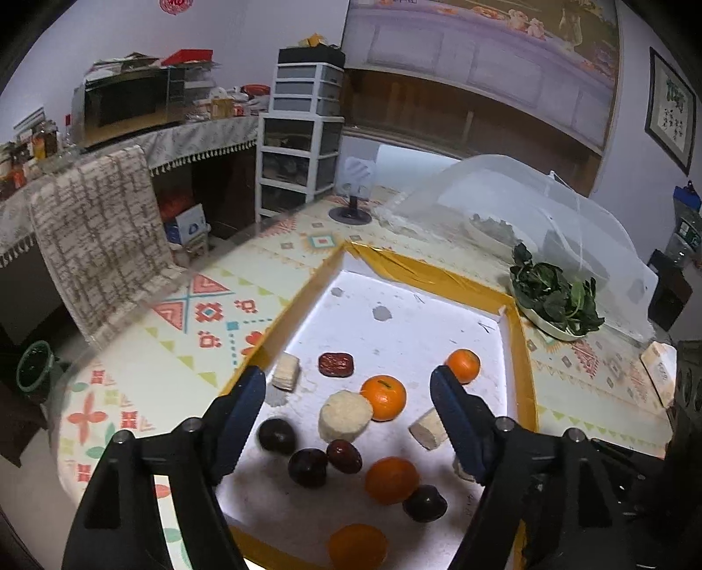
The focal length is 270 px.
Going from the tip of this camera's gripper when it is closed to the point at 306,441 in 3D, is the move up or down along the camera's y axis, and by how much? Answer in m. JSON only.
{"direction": "down", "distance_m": 0.072}

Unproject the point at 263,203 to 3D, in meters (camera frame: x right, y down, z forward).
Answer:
(-0.519, -0.579, 1.538)

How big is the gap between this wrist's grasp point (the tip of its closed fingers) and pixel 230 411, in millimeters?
65

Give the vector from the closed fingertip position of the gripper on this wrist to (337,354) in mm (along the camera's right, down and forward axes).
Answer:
(-9, 14, 96)

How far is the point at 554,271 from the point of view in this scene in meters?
0.322

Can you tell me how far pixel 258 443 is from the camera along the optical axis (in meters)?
0.169

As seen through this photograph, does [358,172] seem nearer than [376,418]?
No

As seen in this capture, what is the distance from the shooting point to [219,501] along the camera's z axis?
0.419ft

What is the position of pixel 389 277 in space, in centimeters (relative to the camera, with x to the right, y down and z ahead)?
(5.2, -2.4, 33.8)

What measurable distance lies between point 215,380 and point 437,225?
456 mm

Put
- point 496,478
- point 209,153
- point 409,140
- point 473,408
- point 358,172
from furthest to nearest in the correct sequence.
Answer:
point 409,140 → point 209,153 → point 358,172 → point 473,408 → point 496,478

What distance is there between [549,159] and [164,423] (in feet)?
5.824

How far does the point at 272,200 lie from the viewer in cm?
150.5

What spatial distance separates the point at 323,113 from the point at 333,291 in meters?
1.292

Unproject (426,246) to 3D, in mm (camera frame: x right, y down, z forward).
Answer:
(137, -89, 455)

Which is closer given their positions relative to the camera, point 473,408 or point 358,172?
point 473,408

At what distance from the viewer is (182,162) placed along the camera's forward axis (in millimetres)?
930

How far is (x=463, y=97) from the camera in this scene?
1086 millimetres

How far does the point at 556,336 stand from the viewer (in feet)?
1.015

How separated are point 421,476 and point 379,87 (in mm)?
1770

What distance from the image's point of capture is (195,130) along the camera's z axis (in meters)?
0.894

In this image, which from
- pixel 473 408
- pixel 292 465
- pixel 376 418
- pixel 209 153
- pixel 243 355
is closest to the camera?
pixel 473 408

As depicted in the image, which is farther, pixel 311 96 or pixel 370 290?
pixel 311 96

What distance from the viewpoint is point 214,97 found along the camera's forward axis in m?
1.015

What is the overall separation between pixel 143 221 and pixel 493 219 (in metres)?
0.944

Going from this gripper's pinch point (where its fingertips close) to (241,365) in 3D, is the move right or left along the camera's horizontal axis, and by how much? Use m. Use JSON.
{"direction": "left", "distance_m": 0.074}

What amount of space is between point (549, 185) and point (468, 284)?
0.387 metres
